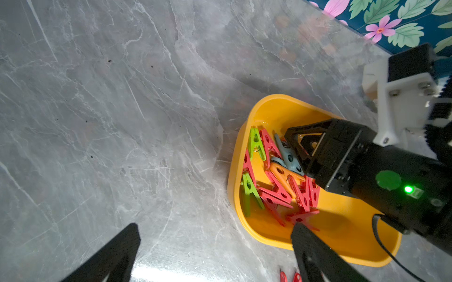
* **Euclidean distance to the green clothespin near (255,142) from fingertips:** 15cm
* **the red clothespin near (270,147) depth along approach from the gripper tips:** 14cm
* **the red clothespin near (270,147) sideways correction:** right 8cm
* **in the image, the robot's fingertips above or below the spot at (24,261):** above
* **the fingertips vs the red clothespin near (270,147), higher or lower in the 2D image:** lower
